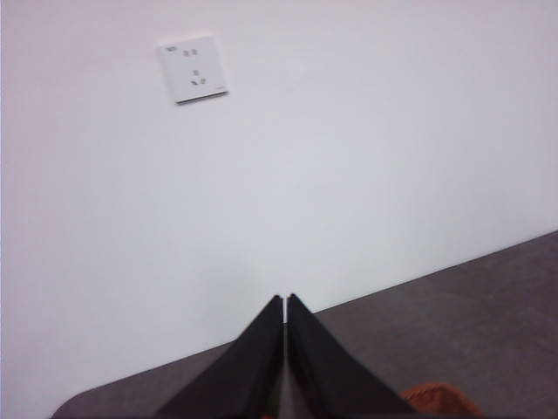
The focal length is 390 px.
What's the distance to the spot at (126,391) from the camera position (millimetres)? around 724 millimetres
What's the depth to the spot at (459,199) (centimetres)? around 86.5 centimetres
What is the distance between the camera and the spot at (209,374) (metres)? around 0.079 metres
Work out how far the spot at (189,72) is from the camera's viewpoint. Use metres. around 0.660 metres
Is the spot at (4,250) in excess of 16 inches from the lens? yes
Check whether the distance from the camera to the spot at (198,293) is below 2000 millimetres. yes
